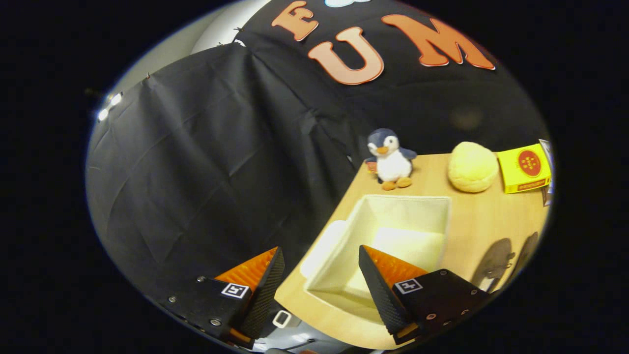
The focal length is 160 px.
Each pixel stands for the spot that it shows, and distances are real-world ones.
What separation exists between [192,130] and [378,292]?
915 mm

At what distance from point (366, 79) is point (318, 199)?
799mm

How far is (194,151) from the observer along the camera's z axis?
1.920ft

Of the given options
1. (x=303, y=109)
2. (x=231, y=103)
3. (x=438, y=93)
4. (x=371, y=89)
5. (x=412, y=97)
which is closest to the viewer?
(x=438, y=93)

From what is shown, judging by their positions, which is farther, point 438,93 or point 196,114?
point 196,114

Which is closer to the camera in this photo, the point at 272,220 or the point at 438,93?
the point at 438,93

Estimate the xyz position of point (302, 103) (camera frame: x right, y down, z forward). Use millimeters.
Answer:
(-96, -545, 840)

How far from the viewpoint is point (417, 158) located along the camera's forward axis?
0.58m

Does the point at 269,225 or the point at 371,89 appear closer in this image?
the point at 371,89

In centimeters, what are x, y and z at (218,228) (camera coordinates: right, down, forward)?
(-47.6, 24.7, 63.2)

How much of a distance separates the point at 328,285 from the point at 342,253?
90 millimetres

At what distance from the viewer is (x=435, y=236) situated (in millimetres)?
303

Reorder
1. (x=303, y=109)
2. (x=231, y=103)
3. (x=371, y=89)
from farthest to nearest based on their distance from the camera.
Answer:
(x=303, y=109), (x=231, y=103), (x=371, y=89)

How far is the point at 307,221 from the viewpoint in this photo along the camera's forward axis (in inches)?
36.34

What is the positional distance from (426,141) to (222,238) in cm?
108.8

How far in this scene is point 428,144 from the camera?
1.946 ft

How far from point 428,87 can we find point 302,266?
0.88 metres

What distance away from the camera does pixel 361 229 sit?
1.126ft

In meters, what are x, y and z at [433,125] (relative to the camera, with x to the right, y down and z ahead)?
(0.475, -0.279, 0.507)

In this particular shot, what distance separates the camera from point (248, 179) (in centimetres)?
73.5

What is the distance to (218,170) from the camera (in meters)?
0.65

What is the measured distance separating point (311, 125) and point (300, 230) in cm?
70.3

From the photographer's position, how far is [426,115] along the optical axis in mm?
497
